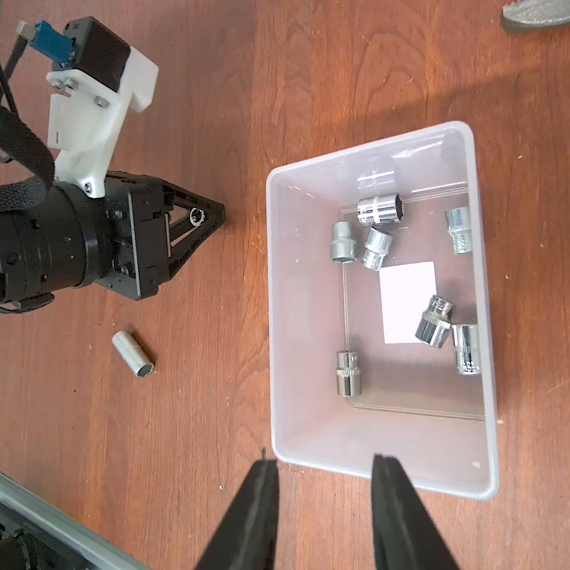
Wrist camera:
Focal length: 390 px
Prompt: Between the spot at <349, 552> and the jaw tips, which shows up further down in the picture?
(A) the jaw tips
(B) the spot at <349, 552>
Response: (B) the spot at <349, 552>

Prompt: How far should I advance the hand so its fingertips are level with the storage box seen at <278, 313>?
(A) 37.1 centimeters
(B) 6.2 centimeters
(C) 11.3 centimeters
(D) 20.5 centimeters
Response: (C) 11.3 centimeters

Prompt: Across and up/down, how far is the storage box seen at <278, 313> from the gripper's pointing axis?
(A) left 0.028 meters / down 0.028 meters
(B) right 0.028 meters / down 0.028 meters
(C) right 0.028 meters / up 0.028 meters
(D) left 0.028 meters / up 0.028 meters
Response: (A) left 0.028 meters / down 0.028 meters

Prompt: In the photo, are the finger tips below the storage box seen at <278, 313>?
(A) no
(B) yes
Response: (B) yes

